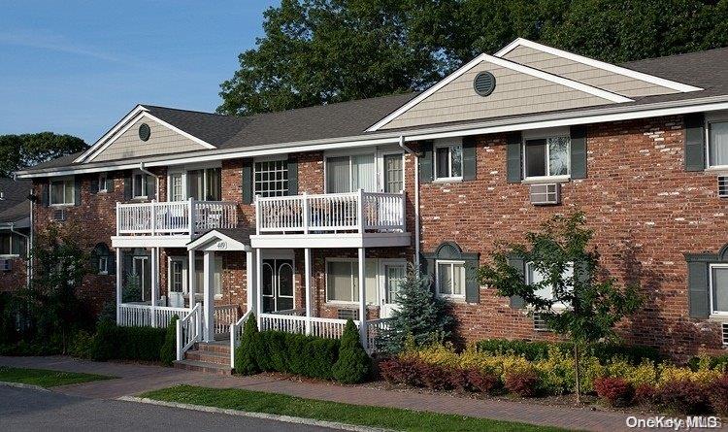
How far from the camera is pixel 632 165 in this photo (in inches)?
695

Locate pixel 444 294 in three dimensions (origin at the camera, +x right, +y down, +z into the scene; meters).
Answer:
(1.89, 1.85, 20.44)

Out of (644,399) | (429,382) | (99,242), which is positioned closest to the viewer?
(644,399)

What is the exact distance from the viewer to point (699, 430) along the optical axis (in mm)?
13352

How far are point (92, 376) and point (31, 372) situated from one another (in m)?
2.10

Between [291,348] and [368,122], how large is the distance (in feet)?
21.7

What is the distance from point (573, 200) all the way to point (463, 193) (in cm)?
273

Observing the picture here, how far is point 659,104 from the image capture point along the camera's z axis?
16578 mm

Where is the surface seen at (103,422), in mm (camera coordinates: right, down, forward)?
(-4693, 3723, 15625)

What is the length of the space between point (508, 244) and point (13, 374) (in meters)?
13.1

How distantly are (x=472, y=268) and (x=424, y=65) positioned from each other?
25550 millimetres

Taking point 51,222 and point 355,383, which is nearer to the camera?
point 355,383

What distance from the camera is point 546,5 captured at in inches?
1522

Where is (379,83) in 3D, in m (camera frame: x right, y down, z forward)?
(0.75, -6.54, 42.97)

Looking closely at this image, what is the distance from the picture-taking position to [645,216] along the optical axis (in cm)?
1747

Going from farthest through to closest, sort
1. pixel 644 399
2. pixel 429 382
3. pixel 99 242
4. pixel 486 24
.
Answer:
pixel 486 24 > pixel 99 242 > pixel 429 382 > pixel 644 399

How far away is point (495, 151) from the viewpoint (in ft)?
64.4

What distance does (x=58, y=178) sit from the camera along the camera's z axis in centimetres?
2966

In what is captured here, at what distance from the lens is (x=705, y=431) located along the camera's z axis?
522 inches

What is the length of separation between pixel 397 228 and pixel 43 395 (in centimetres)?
885

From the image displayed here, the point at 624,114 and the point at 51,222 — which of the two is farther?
the point at 51,222

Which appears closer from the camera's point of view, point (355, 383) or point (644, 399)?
point (644, 399)

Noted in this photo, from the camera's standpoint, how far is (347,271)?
74.1 ft
